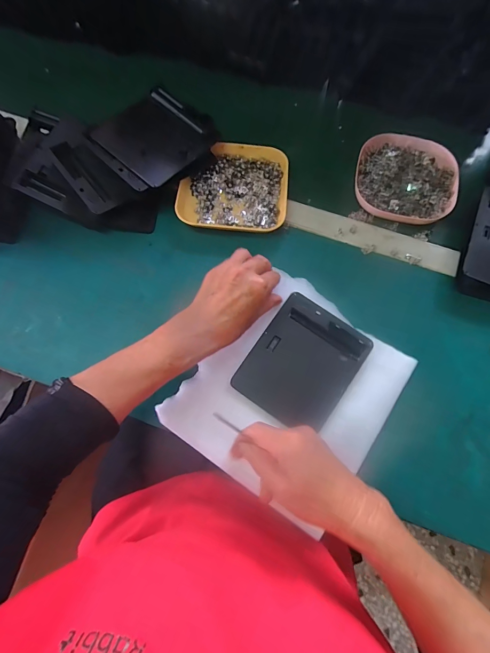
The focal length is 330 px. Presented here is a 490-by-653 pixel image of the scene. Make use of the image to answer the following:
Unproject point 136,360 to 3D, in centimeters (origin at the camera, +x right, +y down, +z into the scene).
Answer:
(-10.2, 3.2, 30.7)

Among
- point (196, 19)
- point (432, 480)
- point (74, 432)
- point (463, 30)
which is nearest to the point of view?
point (74, 432)

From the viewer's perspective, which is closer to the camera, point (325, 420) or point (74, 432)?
point (74, 432)

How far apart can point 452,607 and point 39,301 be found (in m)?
0.50

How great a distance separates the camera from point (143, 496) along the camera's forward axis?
1.328ft

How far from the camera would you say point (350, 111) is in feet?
1.68

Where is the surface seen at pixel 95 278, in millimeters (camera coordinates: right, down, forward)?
(-194, -63, 426)

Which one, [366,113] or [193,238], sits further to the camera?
[366,113]

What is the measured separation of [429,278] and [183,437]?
364 millimetres

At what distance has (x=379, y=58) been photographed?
45.0cm

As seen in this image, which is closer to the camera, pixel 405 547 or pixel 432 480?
pixel 405 547

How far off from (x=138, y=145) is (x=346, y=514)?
466 mm

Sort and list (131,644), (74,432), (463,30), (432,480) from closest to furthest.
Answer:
(131,644)
(74,432)
(432,480)
(463,30)

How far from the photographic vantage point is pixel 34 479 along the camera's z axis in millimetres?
251

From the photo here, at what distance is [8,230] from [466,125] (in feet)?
2.18

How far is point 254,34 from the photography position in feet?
1.50

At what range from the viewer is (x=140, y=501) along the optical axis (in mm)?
399

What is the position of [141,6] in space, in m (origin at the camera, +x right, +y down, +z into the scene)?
(-0.153, -0.471, 0.482)

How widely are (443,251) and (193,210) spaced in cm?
33.7

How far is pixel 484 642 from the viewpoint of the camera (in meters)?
0.23

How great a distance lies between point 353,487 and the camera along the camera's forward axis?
0.27 m

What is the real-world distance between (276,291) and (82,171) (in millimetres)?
286

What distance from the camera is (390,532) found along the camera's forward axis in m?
0.25
